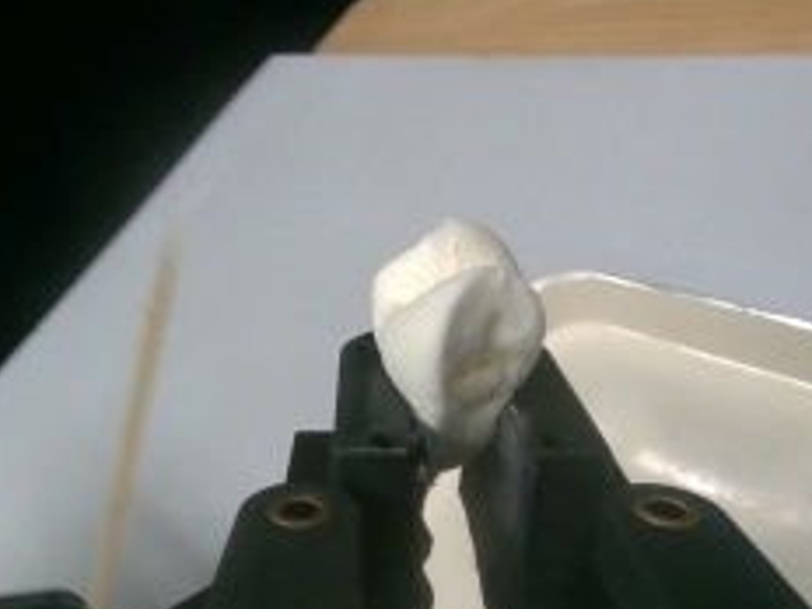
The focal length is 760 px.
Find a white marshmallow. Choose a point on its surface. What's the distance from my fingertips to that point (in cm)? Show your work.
Where the fingertips would meet: at (423, 397), depth ≈ 11.2 cm
White marshmallow: at (460, 341), depth ≈ 9.1 cm
Forward = object depth − fingertip depth = 9.1 − 11.2 = -2.1 cm
Right of the fingertips ≈ 0.3 cm
Down from the fingertips ≈ -0.8 cm
Total distance = √(forward² + right² + down²) = √((-2.1)² + 0.3² + (-0.8)²) = 2.3 cm
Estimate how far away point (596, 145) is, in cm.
31.2
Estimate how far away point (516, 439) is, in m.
0.086
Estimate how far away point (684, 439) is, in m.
0.219
